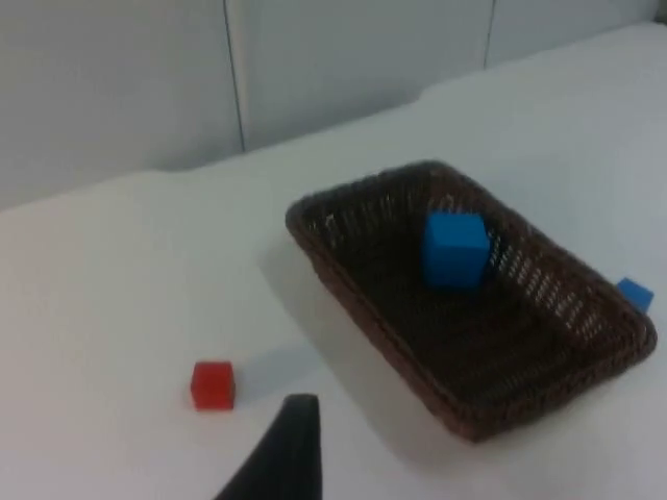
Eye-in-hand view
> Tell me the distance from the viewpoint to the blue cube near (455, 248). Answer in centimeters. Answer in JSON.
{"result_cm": 55.7}
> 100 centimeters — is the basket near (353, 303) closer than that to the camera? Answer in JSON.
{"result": true}
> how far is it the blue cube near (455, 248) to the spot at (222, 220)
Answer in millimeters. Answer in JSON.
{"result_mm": 266}
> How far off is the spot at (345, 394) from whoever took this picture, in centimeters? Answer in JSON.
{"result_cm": 51.6}
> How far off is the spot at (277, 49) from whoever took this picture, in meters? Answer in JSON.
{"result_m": 0.758}
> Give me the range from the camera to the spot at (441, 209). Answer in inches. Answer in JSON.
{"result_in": 25.5}
